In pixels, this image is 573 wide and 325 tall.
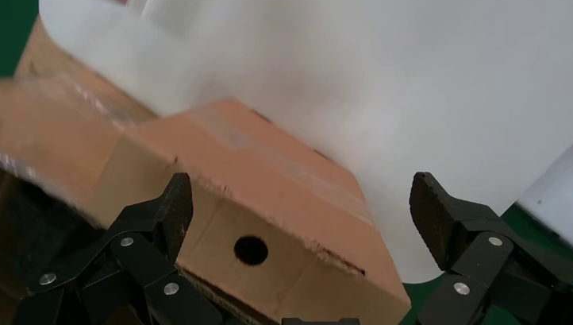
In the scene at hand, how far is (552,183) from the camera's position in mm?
865

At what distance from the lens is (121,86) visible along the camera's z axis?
0.439 metres

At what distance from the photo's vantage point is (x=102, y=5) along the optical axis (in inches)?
16.14

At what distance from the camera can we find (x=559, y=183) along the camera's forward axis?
864mm

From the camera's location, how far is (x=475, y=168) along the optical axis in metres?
0.460

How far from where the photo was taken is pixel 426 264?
1.639 ft

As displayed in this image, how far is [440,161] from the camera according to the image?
459 mm
